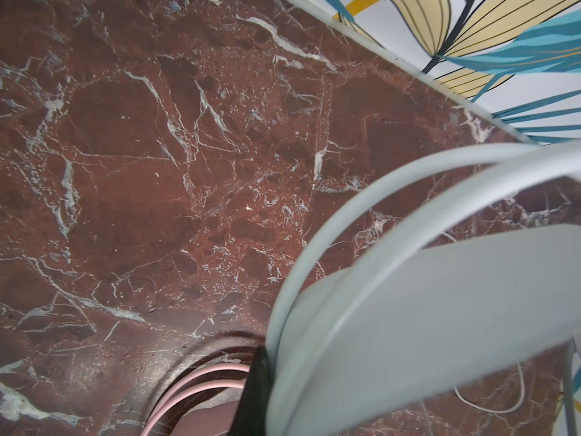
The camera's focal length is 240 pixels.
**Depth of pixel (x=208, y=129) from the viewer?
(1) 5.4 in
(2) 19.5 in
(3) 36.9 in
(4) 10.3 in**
4

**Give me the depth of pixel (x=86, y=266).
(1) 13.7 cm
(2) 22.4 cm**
2

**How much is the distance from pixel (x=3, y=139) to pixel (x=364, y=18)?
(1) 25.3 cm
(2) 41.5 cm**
2

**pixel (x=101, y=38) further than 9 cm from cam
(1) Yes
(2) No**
1

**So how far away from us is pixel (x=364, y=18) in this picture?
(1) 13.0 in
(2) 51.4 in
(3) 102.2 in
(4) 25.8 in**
1

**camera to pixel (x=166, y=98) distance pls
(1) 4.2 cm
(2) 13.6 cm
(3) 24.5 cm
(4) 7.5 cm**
3

